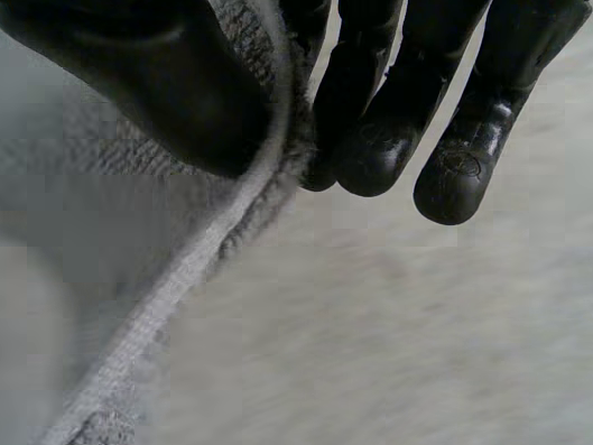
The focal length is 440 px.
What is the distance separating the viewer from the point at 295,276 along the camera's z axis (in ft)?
1.84

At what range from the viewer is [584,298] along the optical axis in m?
0.61

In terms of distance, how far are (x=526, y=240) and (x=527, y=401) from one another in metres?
0.22

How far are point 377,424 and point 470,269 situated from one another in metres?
0.24

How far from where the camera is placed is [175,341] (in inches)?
20.67

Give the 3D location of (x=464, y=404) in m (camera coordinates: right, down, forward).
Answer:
(0.222, 0.239, 0.570)

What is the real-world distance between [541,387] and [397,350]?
212 mm

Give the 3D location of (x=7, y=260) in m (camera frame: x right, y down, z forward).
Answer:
(-0.331, 0.044, 0.512)

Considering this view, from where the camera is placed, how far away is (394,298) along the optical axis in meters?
0.58

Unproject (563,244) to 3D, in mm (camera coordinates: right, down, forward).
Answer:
(381, 32, 615)

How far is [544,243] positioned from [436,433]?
0.30 metres

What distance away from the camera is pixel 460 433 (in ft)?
1.85

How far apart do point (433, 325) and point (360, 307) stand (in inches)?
4.04

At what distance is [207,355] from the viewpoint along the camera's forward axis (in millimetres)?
528

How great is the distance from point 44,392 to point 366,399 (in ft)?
1.23

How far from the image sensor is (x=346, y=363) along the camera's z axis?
0.56 meters

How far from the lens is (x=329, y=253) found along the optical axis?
1.880 ft

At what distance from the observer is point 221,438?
1.687 feet
